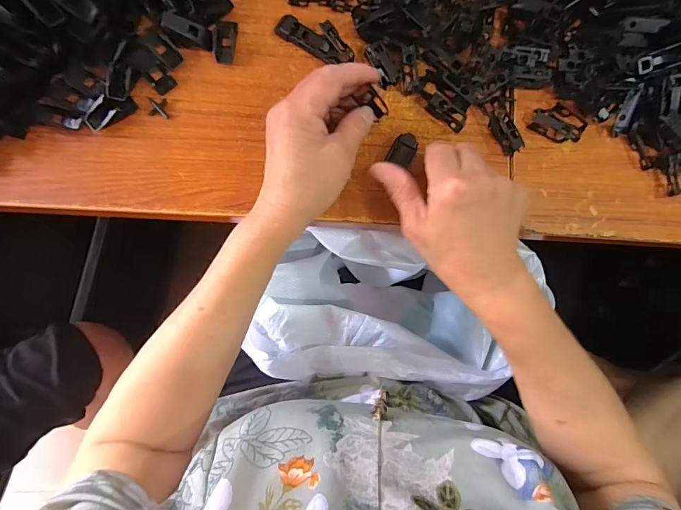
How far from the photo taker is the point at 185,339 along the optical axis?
1.016 feet

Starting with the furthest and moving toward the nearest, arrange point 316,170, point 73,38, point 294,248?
point 294,248
point 73,38
point 316,170

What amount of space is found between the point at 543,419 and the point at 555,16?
1.165ft

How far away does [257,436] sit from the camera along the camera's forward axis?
267 millimetres

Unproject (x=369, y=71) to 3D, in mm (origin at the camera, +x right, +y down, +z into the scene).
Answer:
(24, -145, 314)

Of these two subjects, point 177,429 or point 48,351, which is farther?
point 48,351

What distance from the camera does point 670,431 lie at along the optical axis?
0.517m

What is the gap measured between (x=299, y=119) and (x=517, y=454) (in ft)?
0.904

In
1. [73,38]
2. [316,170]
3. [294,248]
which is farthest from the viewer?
[294,248]

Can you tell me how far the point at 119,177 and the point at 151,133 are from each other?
0.154 ft

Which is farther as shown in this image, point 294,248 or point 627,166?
point 294,248

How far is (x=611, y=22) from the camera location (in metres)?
0.359

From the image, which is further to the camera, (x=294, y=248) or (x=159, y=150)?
(x=294, y=248)

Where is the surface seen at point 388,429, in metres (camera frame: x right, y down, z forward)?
(0.035, 0.122, 0.276)

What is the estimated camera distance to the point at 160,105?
36.0cm

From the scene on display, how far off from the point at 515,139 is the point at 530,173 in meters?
0.037

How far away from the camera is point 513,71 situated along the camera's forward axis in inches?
14.05

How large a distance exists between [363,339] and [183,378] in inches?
7.90

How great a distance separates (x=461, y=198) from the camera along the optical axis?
0.879 feet

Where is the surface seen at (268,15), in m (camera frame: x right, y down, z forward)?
(-0.066, -0.223, 0.375)

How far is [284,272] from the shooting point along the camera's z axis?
1.395 feet

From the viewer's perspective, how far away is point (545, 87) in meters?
0.377

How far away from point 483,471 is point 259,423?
0.152 meters
